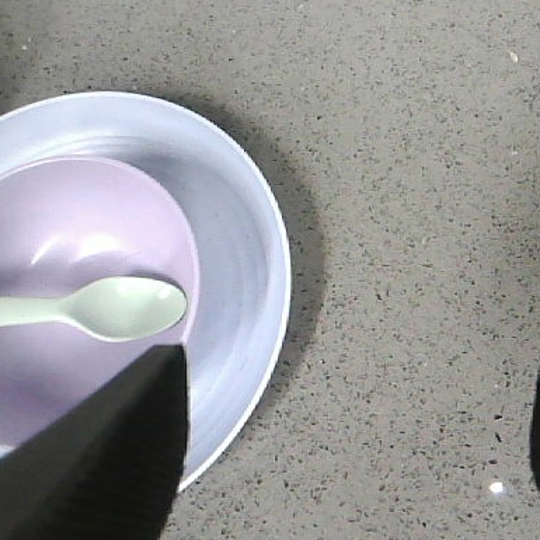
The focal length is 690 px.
- How far do I need to slide sideways to line up with the bowl at x=65, y=223 (centimeters)?
- 15.9cm left
- How deep is the bowl at x=65, y=223 relative to the fingertips, in the gripper's pointing direction (centimeters)?
- approx. 25.0cm
